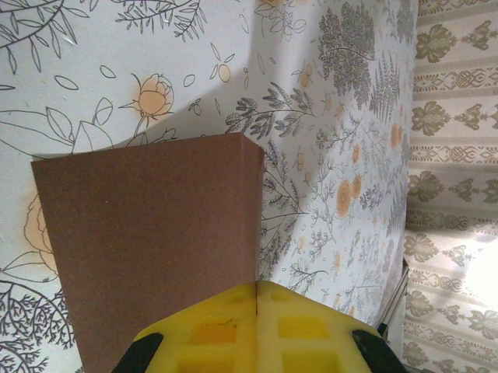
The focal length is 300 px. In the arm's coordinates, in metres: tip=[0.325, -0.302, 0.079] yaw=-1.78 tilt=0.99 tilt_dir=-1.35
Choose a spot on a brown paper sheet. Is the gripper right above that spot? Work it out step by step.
Brown paper sheet: pixel (152, 224)
Spot straight below the gripper: (181, 273)
Offset right in the image ≈ -0.006 m
Offset up in the image ≈ 0.019 m
Image right, in the arm's axes = (cos(yaw), sin(yaw)) = (cos(-1.78), sin(-1.78)) = (-0.208, -0.978)
Image up, in the arm's axes = (-sin(yaw), cos(yaw)) = (0.978, -0.208)
Move = offset right × image right + offset up × image up = -0.006 × (-0.208, -0.978) + 0.019 × (0.978, -0.208) = (0.020, 0.002) m
Target = tip + move = (0.325, -0.302) + (0.020, 0.002) = (0.345, -0.300) m
Distance to move = √(0.020² + 0.002²) = 0.02010 m
Lined up (within 0.02 m)? 0.02010 ≥ 0.02, so no
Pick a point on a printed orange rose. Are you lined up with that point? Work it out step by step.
Printed orange rose: pixel (343, 202)
Spot straight below the gripper: (181, 273)
Offset right in the image ≈ 0.240 m
Offset up in the image ≈ -0.006 m (as if seen from straight overhead; perspective puts the point's pixel above the landing spot)
Image right, in the arm's axes = (cos(yaw), sin(yaw)) = (cos(-1.78), sin(-1.78)) = (-0.208, -0.978)
Image up, in the arm's axes = (-sin(yaw), cos(yaw)) = (0.978, -0.208)
Move = offset right × image right + offset up × image up = 0.240 × (-0.208, -0.978) + (-0.006) × (0.978, -0.208) = (-0.056, -0.233) m
Target = tip + move = (0.325, -0.302) + (-0.056, -0.233) = (0.269, -0.535) m
Distance to move = √((-0.056)² + (-0.233)²) = 0.240 m
Lined up (within 0.02 m)? 0.240 ≥ 0.02, so no
